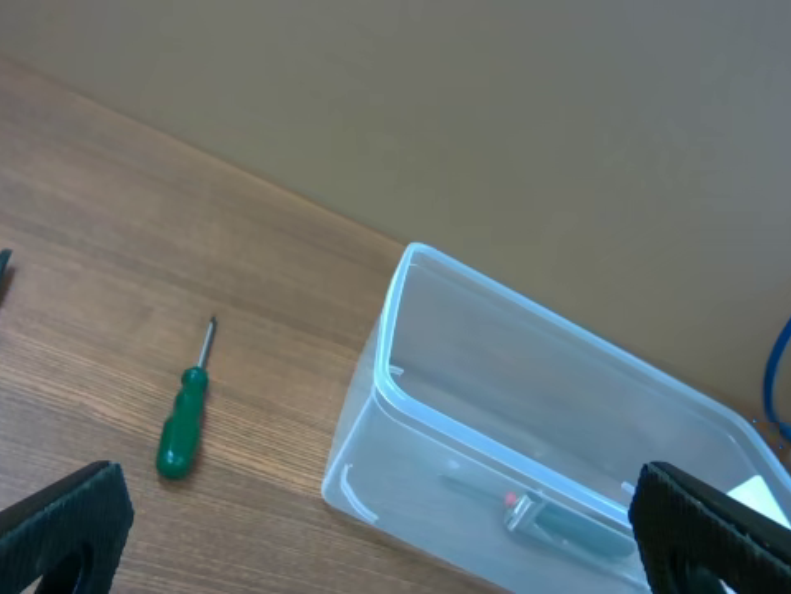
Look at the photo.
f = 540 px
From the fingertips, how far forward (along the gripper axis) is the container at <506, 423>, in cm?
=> About 27.8 centimetres.
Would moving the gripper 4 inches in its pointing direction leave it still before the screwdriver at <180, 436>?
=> Yep.
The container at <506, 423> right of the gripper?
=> Yep.
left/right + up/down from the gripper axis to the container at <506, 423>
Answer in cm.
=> Right by 9.8 centimetres, then down by 21.2 centimetres.
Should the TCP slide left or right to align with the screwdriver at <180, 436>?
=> Left.
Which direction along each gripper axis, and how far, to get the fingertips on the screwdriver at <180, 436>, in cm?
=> Left by 10.4 centimetres, then down by 10.9 centimetres, then forward by 14.1 centimetres.
